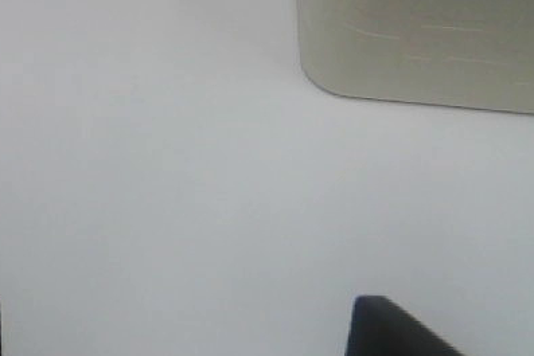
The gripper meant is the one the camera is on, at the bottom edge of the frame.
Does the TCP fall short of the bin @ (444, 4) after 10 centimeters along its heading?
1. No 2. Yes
2
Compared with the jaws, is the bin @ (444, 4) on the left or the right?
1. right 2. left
1
